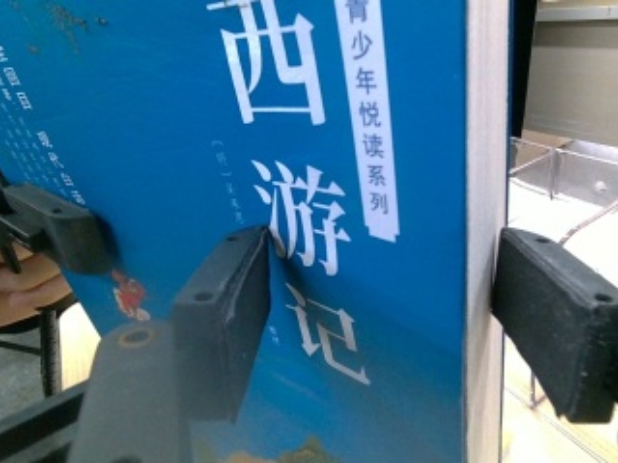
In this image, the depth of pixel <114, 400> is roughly 5.5 centimetres.
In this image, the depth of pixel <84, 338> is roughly 49.4 centimetres.
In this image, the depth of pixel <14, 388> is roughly 149.5 centimetres.
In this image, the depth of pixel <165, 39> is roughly 8.9 centimetres.
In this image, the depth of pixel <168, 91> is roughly 9.5 centimetres.
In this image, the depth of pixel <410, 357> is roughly 8.9 centimetres.
